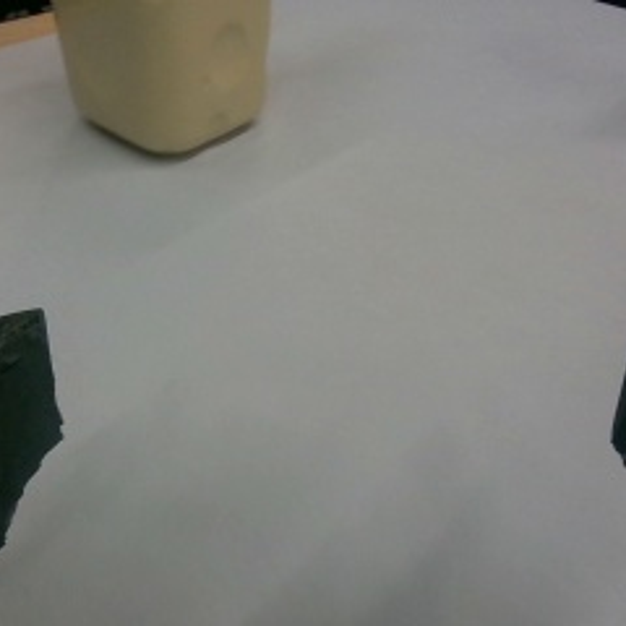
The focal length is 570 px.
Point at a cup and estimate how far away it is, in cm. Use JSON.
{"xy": [165, 66], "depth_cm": 24.4}
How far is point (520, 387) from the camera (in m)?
0.196
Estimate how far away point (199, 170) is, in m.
0.279
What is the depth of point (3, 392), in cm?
7.6
